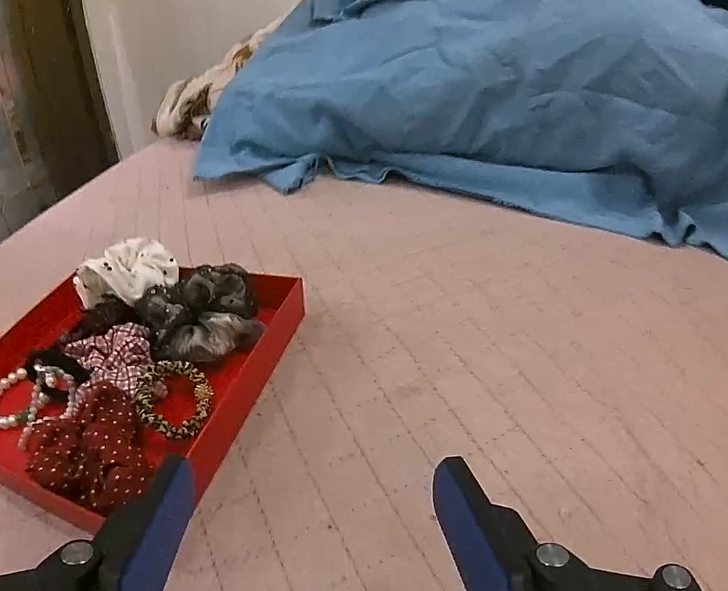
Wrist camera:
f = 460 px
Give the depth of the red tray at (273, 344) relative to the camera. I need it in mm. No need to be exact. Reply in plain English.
The depth of the red tray at (273, 344) is 315 mm.
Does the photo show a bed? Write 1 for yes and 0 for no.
1
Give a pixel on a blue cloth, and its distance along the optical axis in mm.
(528, 84), 522 mm
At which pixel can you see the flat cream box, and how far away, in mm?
I can't answer that: there isn't a flat cream box in the photo.
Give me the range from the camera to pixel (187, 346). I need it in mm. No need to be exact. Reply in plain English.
The distance between the lens and pixel (187, 346) is 298 mm.
